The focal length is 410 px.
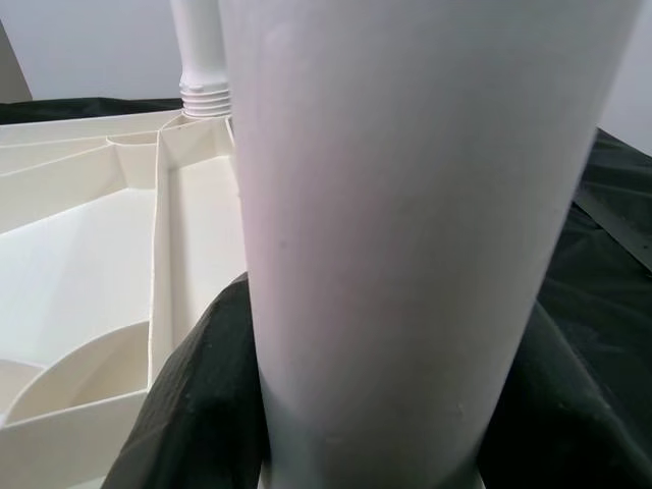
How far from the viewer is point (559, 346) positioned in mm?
59

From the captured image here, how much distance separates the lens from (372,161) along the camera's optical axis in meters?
0.04

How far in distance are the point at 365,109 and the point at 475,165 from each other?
13mm

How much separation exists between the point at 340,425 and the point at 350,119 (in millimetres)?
38

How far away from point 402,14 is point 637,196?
36.6 centimetres

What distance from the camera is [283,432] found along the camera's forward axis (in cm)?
5.9

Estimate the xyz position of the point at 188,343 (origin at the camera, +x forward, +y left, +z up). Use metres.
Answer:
(0.063, 0.020, -0.016)

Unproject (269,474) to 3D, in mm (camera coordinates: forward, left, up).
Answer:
(67, 9, -39)

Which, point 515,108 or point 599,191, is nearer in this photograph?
point 515,108

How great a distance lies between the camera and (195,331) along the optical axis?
0.07 meters

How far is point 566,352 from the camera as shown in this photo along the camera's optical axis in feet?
0.19

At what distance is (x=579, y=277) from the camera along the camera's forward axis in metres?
0.23

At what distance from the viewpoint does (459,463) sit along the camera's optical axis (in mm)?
58

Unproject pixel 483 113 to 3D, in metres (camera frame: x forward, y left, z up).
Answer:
(0.041, -0.016, 0.012)

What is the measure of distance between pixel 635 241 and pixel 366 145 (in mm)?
289

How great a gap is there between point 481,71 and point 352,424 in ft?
0.14

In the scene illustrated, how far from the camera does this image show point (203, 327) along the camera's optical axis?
0.07m

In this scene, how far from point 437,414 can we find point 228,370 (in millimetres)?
29

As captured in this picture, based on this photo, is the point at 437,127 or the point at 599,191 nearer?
the point at 437,127

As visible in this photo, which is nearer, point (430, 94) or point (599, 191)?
point (430, 94)

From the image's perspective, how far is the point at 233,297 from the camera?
0.227 feet
